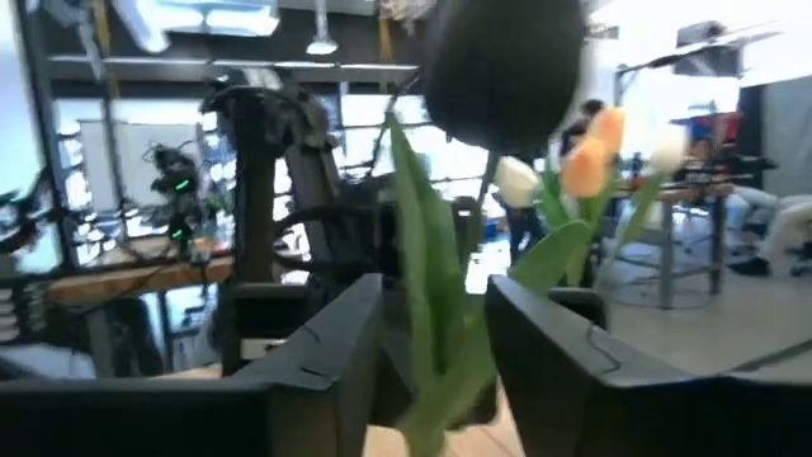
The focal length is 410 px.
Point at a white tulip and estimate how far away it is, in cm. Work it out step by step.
Location: (669, 151)
Opposite edges: (663, 173), (676, 124)
Size in the image = √((676 − 663)² + (173 − 124)²) = 51 px
True size ≈ 4.7 cm
Distance = focal length × true size ÷ size in the image = 410 × 4.7 ÷ 51 = 37.8 cm
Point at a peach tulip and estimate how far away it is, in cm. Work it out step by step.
Location: (585, 173)
Opposite edges: (584, 140), (584, 197)
Size in the image = 197 − 140 = 57 px
True size ≈ 4.4 cm
Distance = focal length × true size ÷ size in the image = 410 × 4.4 ÷ 57 = 31.6 cm
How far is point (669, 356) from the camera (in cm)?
224.0
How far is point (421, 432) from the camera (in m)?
0.118
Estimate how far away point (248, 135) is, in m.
0.397
